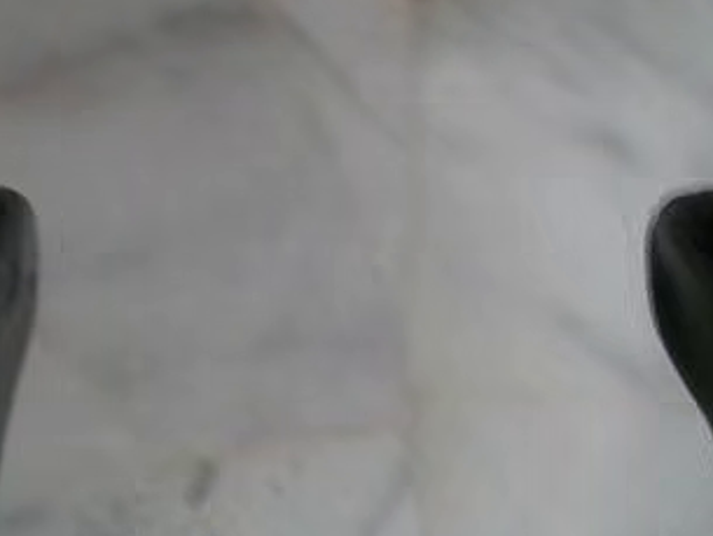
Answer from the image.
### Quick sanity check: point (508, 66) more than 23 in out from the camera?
yes

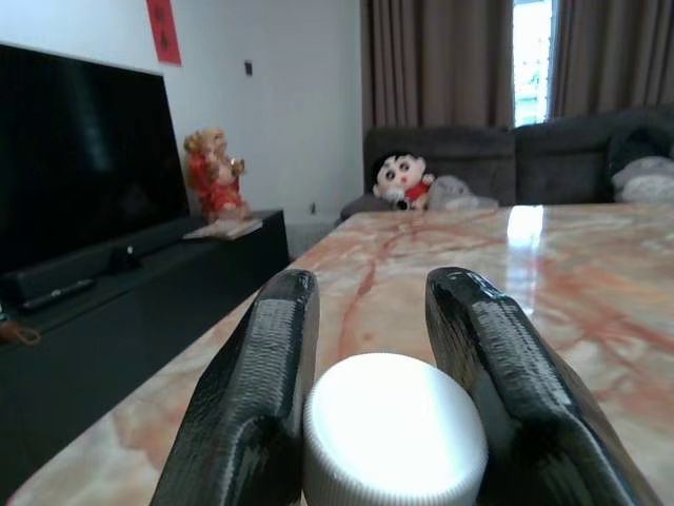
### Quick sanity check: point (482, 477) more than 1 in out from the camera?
yes

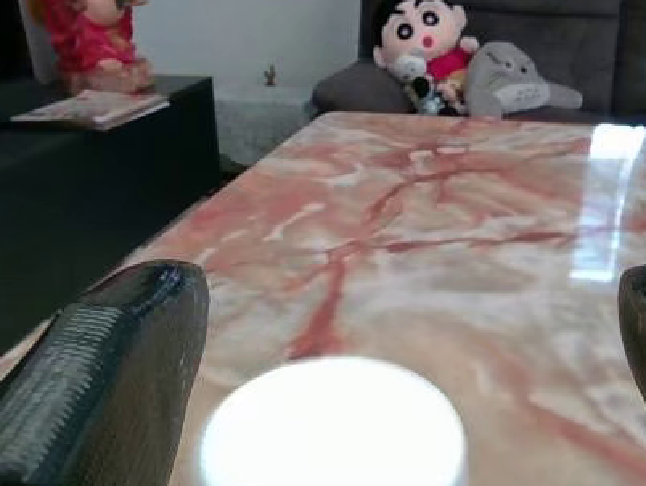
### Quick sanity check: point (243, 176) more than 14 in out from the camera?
yes

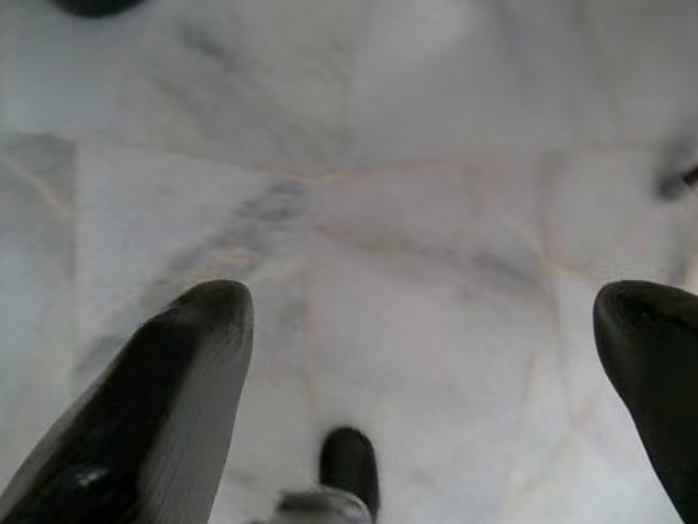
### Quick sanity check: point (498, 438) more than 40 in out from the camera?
no

